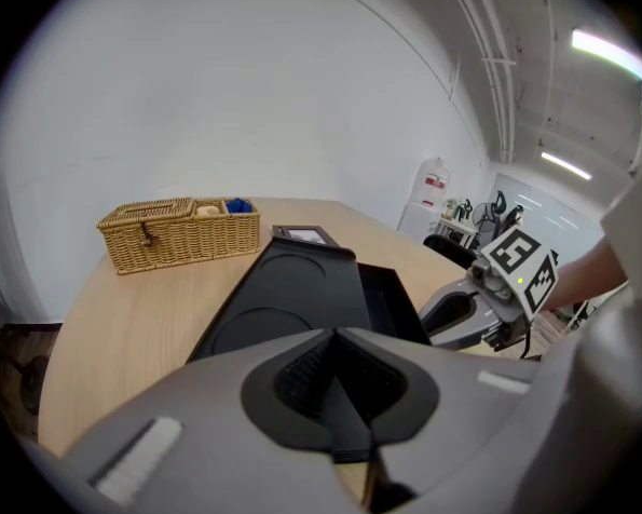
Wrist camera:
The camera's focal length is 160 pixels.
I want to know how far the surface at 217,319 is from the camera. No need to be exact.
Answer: It's about 5 inches away.
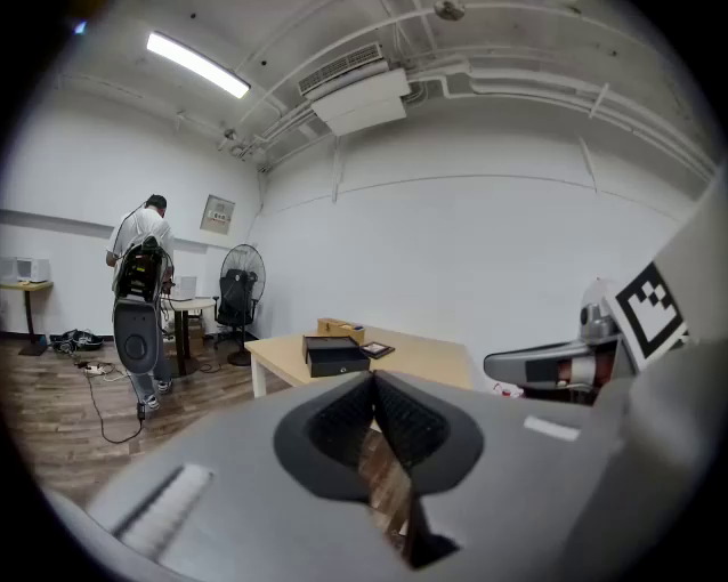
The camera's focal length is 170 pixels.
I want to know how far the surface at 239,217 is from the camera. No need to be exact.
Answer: It's about 99 inches away.
